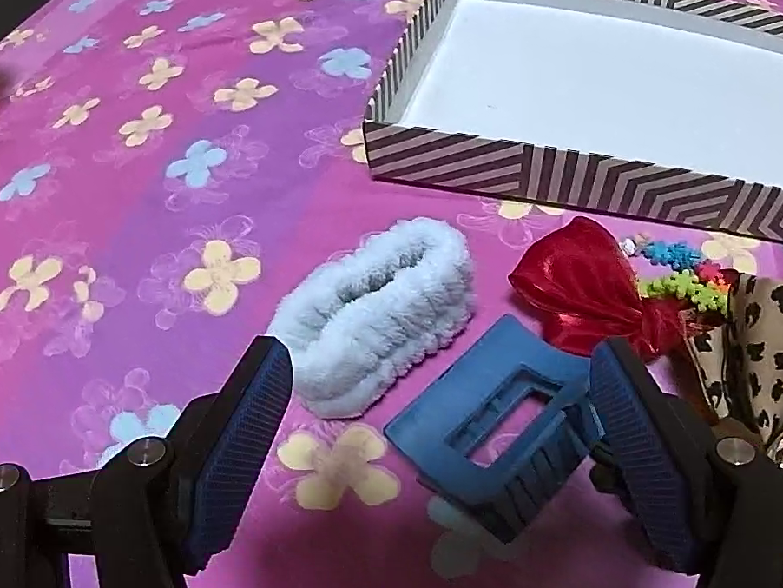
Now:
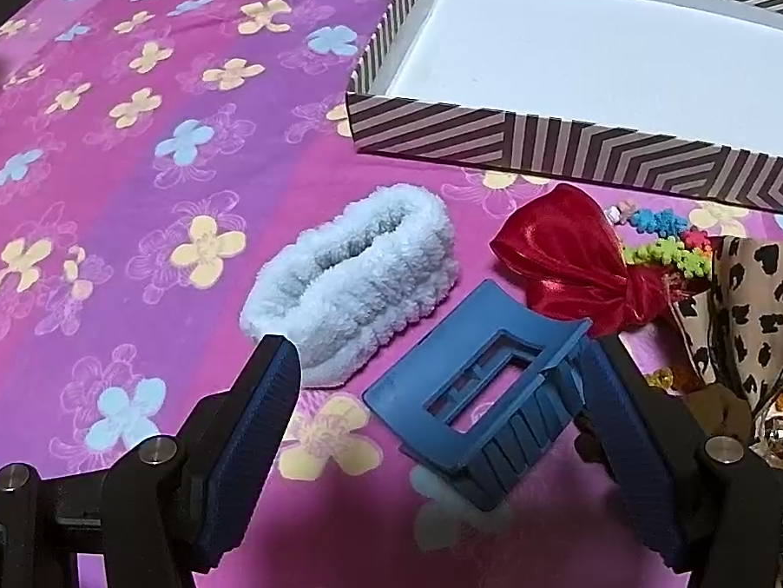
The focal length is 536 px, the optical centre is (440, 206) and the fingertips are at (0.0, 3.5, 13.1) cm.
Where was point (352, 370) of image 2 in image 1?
[370, 401]
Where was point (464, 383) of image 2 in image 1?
[483, 416]
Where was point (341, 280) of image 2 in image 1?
[363, 314]
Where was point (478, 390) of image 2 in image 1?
[496, 422]
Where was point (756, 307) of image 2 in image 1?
[771, 345]
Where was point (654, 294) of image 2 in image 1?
[669, 328]
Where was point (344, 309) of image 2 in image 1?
[365, 343]
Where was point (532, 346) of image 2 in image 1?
[552, 381]
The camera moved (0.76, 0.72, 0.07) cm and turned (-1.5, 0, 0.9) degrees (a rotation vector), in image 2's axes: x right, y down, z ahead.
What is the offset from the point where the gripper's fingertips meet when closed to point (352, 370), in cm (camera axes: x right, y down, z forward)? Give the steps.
Same point in image 1: (370, 401)
Lens distortion: small
With the camera's turn undone = (370, 401) rotated by (1.5, 0, -0.9) degrees = (374, 386)
Parallax in x = 374 - 352 = 22 px
Pixels from centre = 374 - 440 = -66 px
Depth = (focal length * move right - pixels from centre * move ahead) / parallax = (536 * 0.76 - (-66) * 0.07) / 22 = (407.36 - (-4.62)) / 22 = 411.98 / 22 = 18.7 cm
Right of the camera ≈ -3.2 cm
Down from the camera ≈ 6.0 cm
From the fingertips = (right, down, depth) - fingertips = (-3.2, 6.0, 18.7) - (0.0, 3.5, 13.1) = (-3.2, 2.5, 5.6) cm
Between the fingers? no
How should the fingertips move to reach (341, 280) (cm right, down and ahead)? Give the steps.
Same point in image 1: (363, 314)
Lens distortion: small
With the camera's turn undone = (363, 314) rotated by (1.5, 0, -0.9) degrees = (365, 301)
Parallax in x = 365 - 341 = 24 px
Pixels from centre = 365 - 440 = -75 px
Depth = (focal length * move right - pixels from centre * move ahead) / parallax = (536 * 0.76 - (-75) * 0.07) / 24 = (407.36 - (-5.25)) / 24 = 412.61 / 24 = 17.2 cm
Right of the camera = (x - centre x) * depth / focal length = (341 - 440) * 17.2 / 536 = -3.2 cm
Down from the camera = (y - centre y) * depth / focal length = (280 - 206) * 17.2 / 536 = 2.4 cm
From the fingertips = (right, down, depth) - fingertips = (-3.2, 2.4, 17.2) - (0.0, 3.5, 13.1) = (-3.2, -1.1, 4.1) cm
Between the fingers? no
